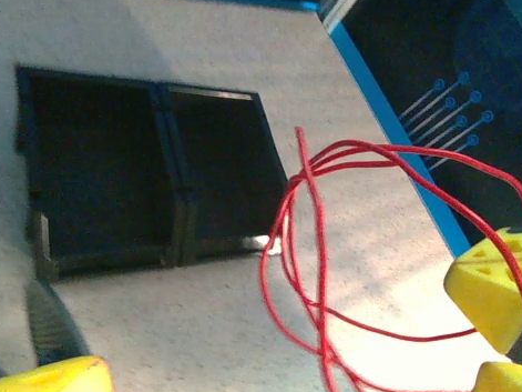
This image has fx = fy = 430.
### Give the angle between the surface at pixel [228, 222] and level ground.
Approximately 1°.

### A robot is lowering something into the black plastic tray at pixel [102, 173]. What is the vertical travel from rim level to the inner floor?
Approximately 0.075 meters.

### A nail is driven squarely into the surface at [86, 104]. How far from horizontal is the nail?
Approximately 0°.

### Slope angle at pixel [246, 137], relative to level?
Approximately 87°.

